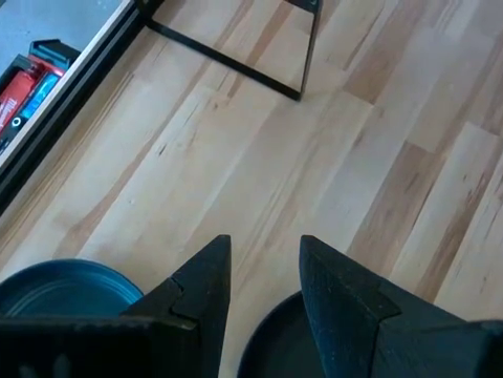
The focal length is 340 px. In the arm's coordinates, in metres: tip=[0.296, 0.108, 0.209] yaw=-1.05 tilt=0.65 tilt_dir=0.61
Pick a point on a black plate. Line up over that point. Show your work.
Black plate: pixel (281, 355)
Going straight down, the gripper lands at: (267, 281)
Error right in the picture ≈ 0.010 m
Error up in the picture ≈ -0.062 m
Picture right, in the arm's axes = (cos(yaw), sin(yaw)) = (cos(-1.05), sin(-1.05)) = (0.498, -0.867)
Picture up, in the arm's axes = (-sin(yaw), cos(yaw)) = (0.867, 0.498)
Move = error right · picture right + error up · picture up = 0.010 · (0.498, -0.867) + (-0.062) · (0.867, 0.498) = (-0.049, -0.040) m
New position = tip + move = (0.296, 0.108) + (-0.049, -0.040) = (0.247, 0.068) m
Distance to move = √((-0.049)² + (-0.040)²) = 0.063 m
Already lined up (within 0.02 m)? 0.063 ≥ 0.02, so no
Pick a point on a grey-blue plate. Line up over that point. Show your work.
Grey-blue plate: pixel (62, 288)
Going straight down, the gripper lands at: (267, 281)
Error right in the picture ≈ -0.191 m
Error up in the picture ≈ -0.005 m
Picture right, in the arm's axes = (cos(yaw), sin(yaw)) = (cos(-1.05), sin(-1.05)) = (0.498, -0.867)
Picture up, in the arm's axes = (-sin(yaw), cos(yaw)) = (0.867, 0.498)
Move = error right · picture right + error up · picture up = -0.191 · (0.498, -0.867) + (-0.005) · (0.867, 0.498) = (-0.099, 0.163) m
New position = tip + move = (0.296, 0.108) + (-0.099, 0.163) = (0.197, 0.271) m
Distance to move = √((-0.099)² + 0.163²) = 0.191 m
Already lined up (within 0.02 m)? 0.191 ≥ 0.02, so no
